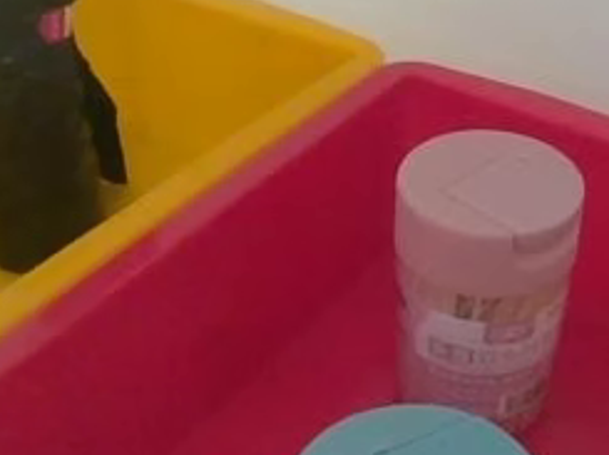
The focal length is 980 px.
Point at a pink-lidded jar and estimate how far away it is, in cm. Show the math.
Location: (488, 200)
Opposite edges: (397, 266), (565, 289)
Apparent size = √((565 − 397)² + (289 − 266)²) = 170 px
True size ≈ 4.5 cm
Distance from the camera = focal length × true size ÷ apparent size = 980 × 4.5 ÷ 170 = 25.9 cm
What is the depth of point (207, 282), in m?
0.27
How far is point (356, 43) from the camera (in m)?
0.35
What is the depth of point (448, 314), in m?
0.26
